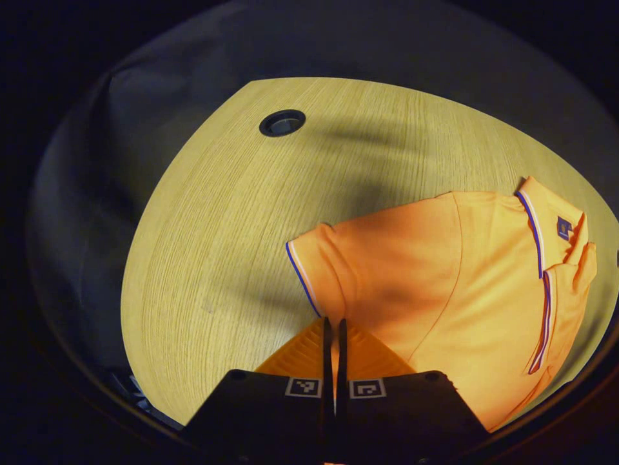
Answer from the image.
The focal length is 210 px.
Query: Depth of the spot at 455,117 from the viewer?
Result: ~0.185 metres
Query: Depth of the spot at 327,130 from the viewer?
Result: ~0.209 metres
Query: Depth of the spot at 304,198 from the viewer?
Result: ~0.185 metres
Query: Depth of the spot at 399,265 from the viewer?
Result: ~0.153 metres
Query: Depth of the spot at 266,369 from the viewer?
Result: ~0.076 metres
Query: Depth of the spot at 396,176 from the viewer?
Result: ~0.176 metres
